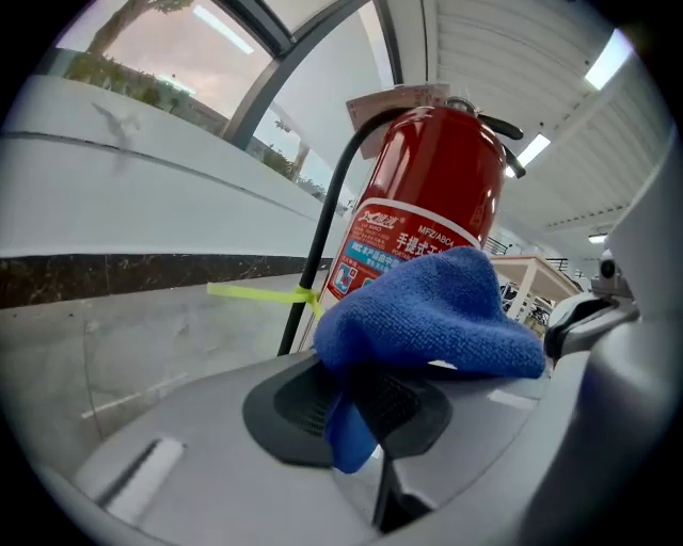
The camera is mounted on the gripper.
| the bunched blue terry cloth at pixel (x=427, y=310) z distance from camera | 73 millimetres. |
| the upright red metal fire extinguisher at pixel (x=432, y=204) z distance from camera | 101 millimetres. |
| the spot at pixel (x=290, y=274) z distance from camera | 777 millimetres. |
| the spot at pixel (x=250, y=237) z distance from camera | 483 millimetres. |
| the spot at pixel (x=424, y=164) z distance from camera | 106 millimetres. |
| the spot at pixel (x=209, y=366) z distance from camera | 200 millimetres. |
